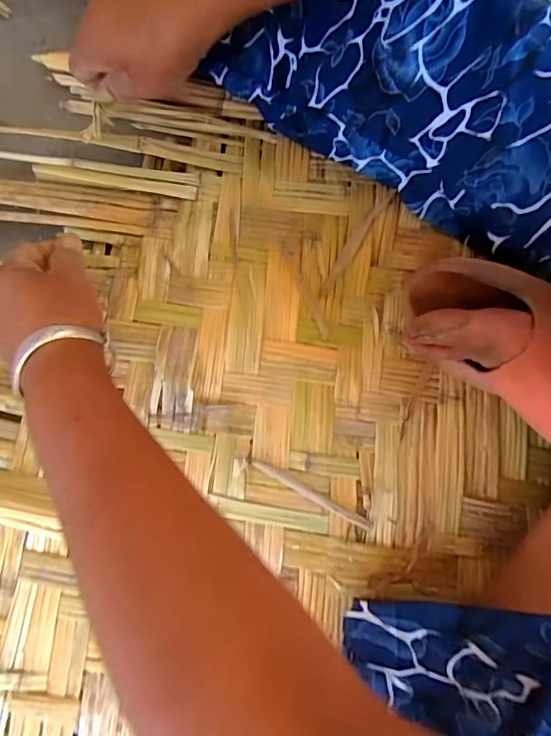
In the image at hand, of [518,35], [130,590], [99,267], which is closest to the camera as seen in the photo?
[130,590]

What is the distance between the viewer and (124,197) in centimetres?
36.9

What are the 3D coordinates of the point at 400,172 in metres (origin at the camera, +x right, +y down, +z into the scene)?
(0.089, -0.145, 0.360)

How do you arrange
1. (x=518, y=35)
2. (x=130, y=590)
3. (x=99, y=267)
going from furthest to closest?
(x=99, y=267) → (x=518, y=35) → (x=130, y=590)

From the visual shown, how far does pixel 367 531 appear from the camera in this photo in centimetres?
36.7

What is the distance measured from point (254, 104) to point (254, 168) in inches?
2.20

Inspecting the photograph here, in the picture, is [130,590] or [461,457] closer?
[130,590]

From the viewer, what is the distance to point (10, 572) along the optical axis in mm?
326

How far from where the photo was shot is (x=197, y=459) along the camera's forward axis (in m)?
0.350

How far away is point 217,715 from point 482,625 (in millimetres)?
228

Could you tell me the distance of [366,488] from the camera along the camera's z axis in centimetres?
36.9

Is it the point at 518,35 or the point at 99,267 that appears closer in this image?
the point at 518,35

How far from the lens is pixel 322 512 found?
0.363 meters

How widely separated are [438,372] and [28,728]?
1.219 feet

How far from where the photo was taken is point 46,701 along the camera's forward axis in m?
0.317

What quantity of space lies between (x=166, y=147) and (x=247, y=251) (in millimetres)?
113

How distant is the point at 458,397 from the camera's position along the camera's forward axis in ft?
1.313

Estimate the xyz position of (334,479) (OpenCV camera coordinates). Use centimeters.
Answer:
(3.8, 7.8, 36.9)

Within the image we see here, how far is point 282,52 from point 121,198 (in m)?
0.163

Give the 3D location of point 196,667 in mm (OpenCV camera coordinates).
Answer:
(-26, 90, 155)

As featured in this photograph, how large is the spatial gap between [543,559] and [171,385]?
0.263 m

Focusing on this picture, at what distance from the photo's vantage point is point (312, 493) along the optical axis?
0.362 metres

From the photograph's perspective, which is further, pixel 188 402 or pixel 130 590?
pixel 188 402
